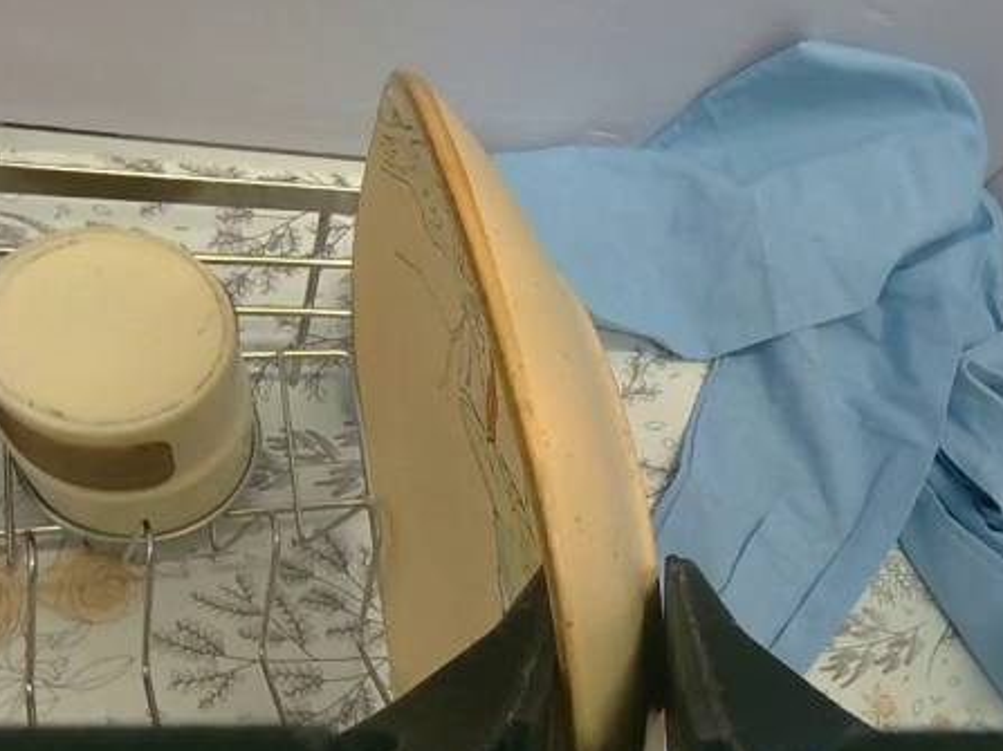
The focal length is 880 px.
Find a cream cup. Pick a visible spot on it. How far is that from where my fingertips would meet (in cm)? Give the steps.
Where the fingertips would meet: at (620, 580), depth: about 14.9 cm
Cream cup: at (115, 379), depth: about 23.1 cm
Ahead = object depth - fingertip depth = 23.1 - 14.9 = 8.2 cm
Right of the fingertips: about -13.4 cm
Down from the fingertips: about -4.2 cm
Total distance = sqrt(ahead^2 + right^2 + down^2) = sqrt(8.2^2 + (-13.4)^2 + (-4.2)^2) = 16.3 cm
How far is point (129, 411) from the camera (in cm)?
23.0
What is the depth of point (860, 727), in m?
0.080
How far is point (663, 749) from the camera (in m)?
0.130
